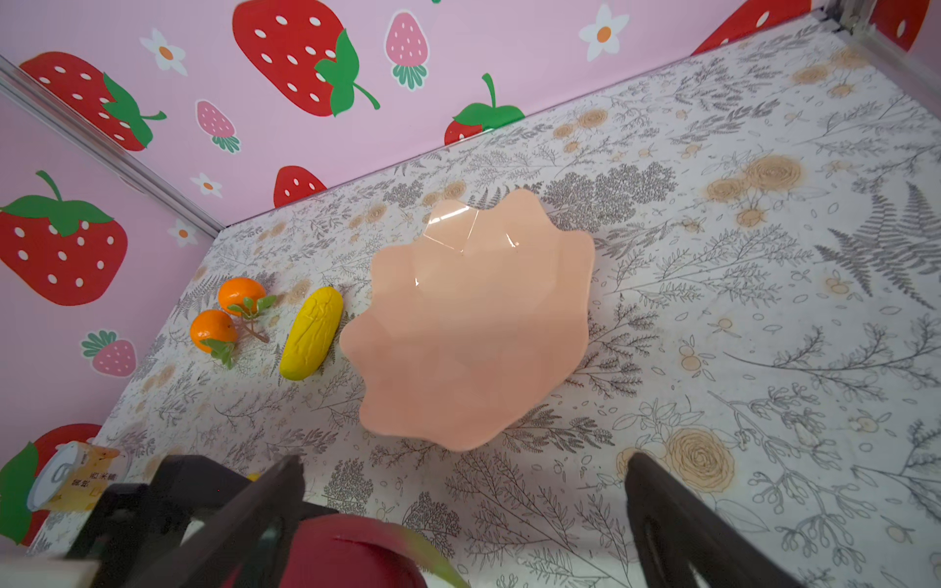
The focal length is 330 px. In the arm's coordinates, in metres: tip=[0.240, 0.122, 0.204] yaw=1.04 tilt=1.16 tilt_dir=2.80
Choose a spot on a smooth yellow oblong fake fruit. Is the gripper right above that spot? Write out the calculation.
Smooth yellow oblong fake fruit: at (321, 311)
Where the gripper would land: (570, 523)
Error right in the image: about -0.263 m
Error up in the image: about 0.218 m
Image right, in the arm's axes = (cos(yaw), sin(yaw)) = (cos(1.04), sin(1.04)) = (0.506, 0.862)
Image up, in the arm's axes = (-sin(yaw), cos(yaw)) = (-0.862, 0.506)
Move = error right * image right + error up * image up = -0.263 * (0.506, 0.862) + 0.218 * (-0.862, 0.506) = (-0.321, -0.116) m
New position = tip + move = (0.240, 0.122) + (-0.321, -0.116) = (-0.081, 0.006) m
Distance to move = sqrt((-0.321)^2 + (-0.116)^2) = 0.341 m
Lined up (within 0.02 m)? 0.341 >= 0.02, so no
